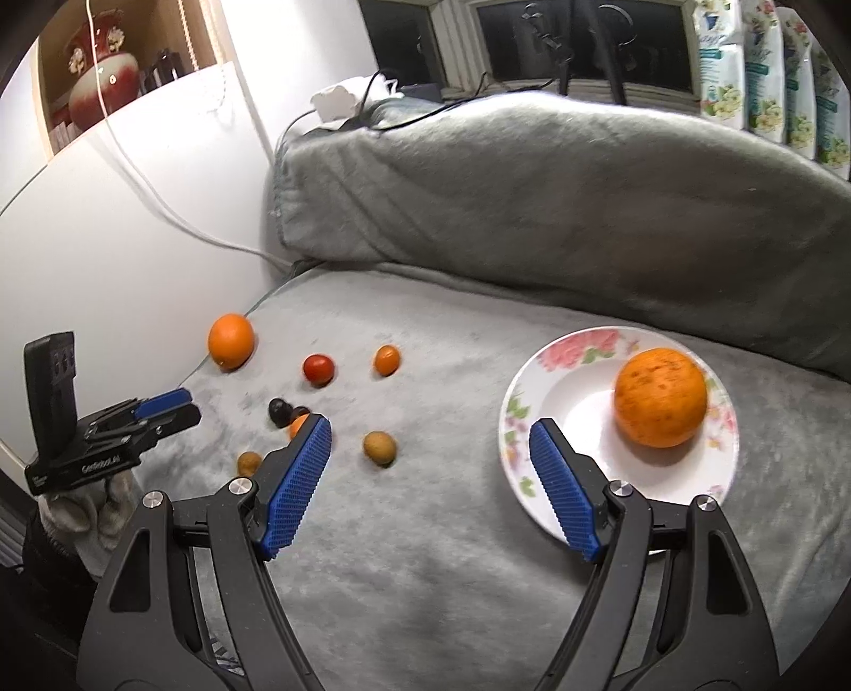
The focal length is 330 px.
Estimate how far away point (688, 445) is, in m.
0.169
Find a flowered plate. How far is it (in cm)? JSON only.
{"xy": [565, 382], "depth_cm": 23.5}
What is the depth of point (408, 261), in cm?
40.9
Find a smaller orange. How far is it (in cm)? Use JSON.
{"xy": [228, 342], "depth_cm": 35.1}
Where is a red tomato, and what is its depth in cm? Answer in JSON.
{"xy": [317, 368], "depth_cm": 30.7}
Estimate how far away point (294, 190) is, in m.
0.420
